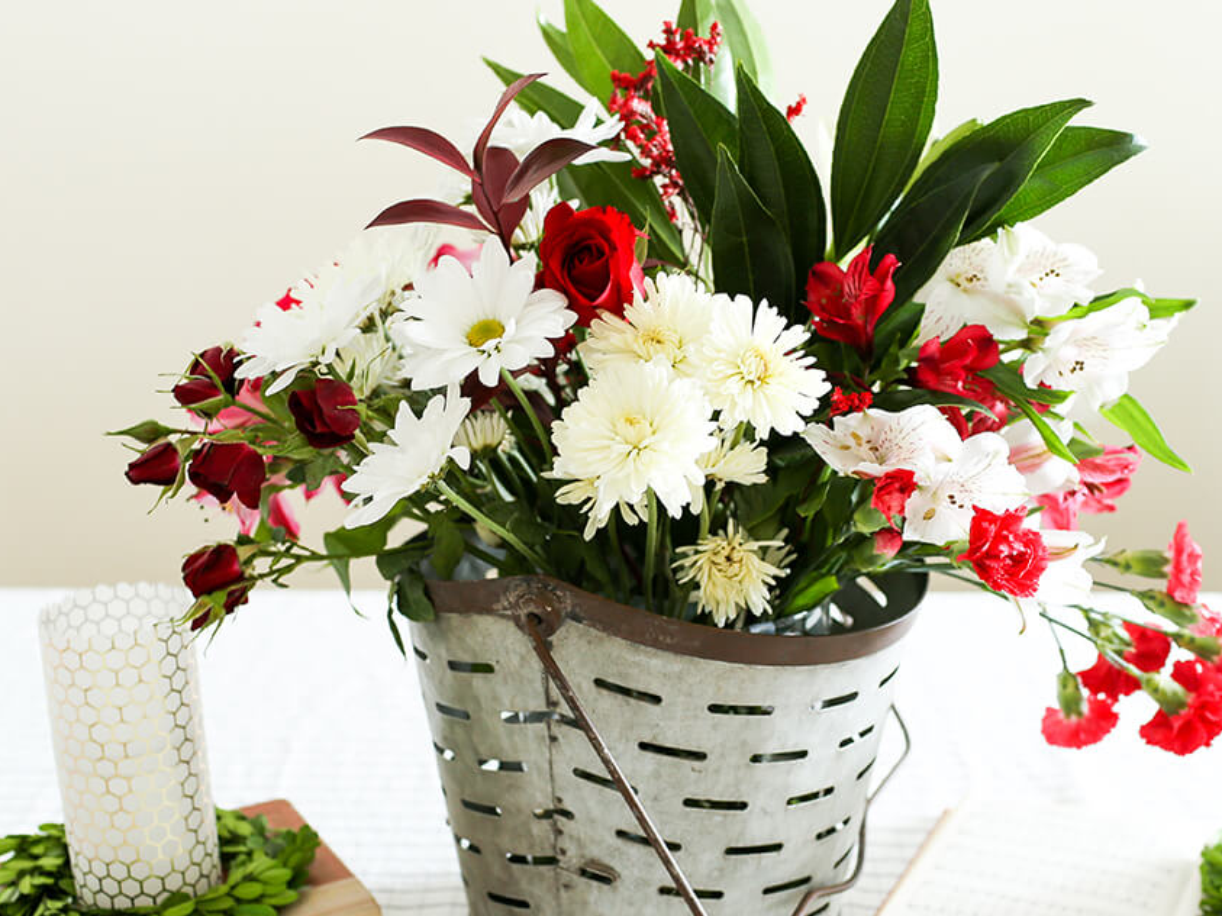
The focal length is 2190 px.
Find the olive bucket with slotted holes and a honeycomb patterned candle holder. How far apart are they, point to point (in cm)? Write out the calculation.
Olive bucket with slotted holes: pixel (651, 802), depth ≈ 95.9 cm
Honeycomb patterned candle holder: pixel (128, 744), depth ≈ 96.1 cm
Gap across the image ≈ 23.1 cm
Depth gap = 96.1 − 95.9 = 0.2 cm
Straight-line distance = √(gap across the image² + depth gap²) = √(23.1² + 0.2²) = 23.1 cm
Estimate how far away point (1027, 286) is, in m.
0.899
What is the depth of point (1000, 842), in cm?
115.8
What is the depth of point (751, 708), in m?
0.944
